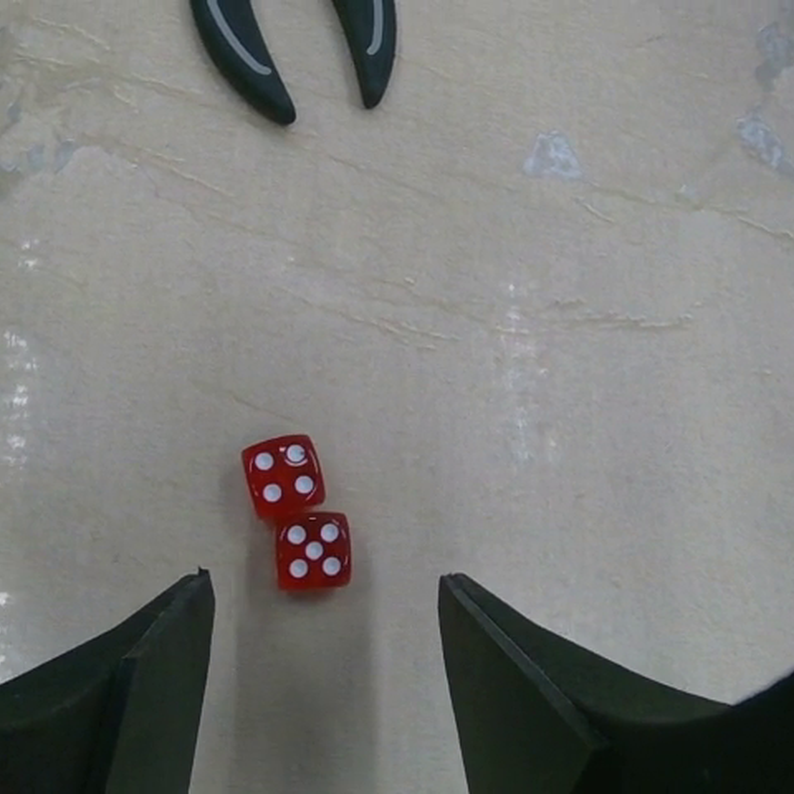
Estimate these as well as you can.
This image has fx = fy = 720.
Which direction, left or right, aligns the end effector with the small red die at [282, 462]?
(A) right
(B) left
(B)
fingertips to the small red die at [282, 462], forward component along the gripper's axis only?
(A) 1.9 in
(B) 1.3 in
(B)
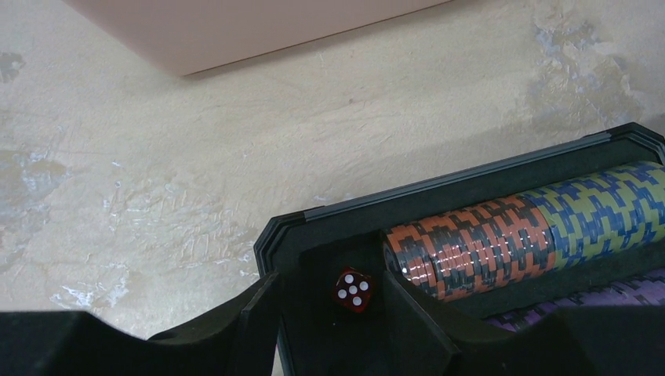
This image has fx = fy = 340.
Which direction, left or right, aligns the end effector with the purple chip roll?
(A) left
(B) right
(B)
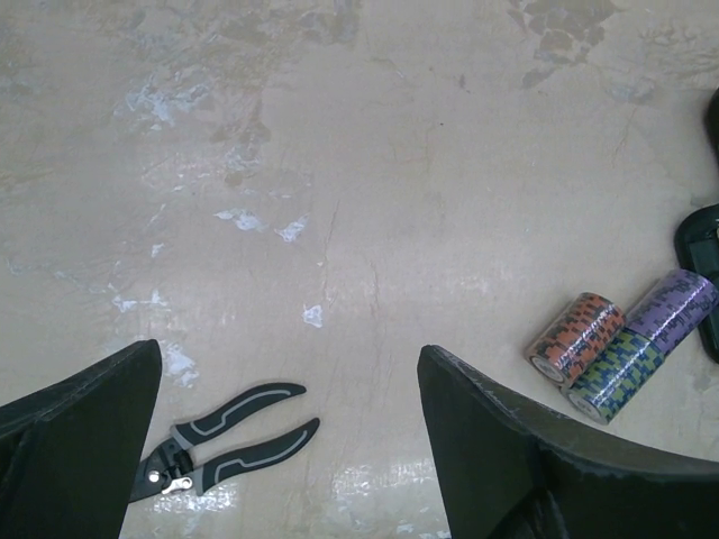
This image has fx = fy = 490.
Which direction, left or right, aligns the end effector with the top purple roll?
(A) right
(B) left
(A)
